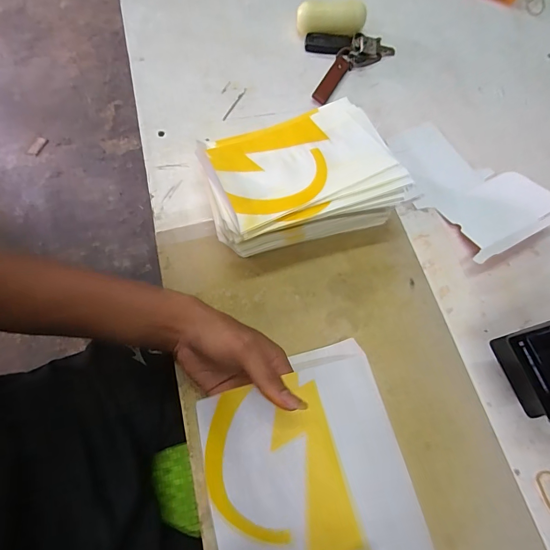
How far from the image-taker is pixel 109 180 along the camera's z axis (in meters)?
1.30

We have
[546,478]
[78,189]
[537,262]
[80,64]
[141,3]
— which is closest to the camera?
[546,478]

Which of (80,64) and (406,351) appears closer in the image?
(406,351)

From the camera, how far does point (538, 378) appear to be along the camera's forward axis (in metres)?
0.29

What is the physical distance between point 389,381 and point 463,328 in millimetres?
101

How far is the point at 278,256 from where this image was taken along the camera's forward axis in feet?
1.32

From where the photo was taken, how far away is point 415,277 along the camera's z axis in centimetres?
39.5

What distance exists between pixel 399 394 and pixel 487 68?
1.617ft

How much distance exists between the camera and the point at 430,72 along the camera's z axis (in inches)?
20.51

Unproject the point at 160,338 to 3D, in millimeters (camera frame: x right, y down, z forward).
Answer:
(-102, 56, 315)

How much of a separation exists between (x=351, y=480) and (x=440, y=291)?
0.713ft

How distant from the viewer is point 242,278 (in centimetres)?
39.3

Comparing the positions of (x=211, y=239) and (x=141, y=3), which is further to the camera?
(x=141, y=3)

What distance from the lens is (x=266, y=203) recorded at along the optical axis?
339mm

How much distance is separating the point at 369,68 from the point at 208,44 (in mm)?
250

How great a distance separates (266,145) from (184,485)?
47.4 cm

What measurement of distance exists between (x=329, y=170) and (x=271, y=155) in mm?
65

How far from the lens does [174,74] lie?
524 millimetres

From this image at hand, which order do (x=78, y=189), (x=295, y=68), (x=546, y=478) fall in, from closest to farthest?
(x=546, y=478)
(x=295, y=68)
(x=78, y=189)

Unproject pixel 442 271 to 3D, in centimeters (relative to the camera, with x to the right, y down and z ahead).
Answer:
(18.9, -0.4, 40.0)

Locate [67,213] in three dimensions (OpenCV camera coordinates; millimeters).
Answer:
(-753, -221, 1282)

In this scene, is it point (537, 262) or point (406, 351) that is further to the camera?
point (537, 262)

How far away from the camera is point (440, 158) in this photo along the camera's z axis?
0.47m
